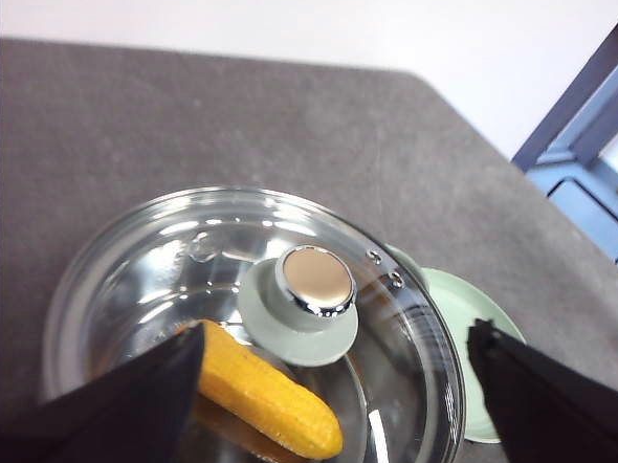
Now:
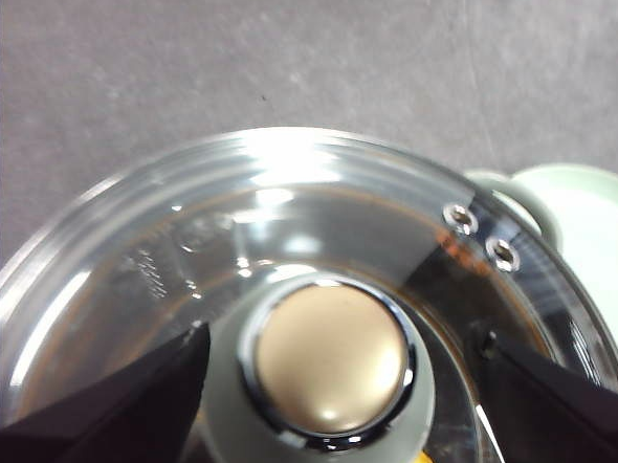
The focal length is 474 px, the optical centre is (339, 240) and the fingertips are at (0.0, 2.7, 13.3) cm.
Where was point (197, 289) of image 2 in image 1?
[187, 291]
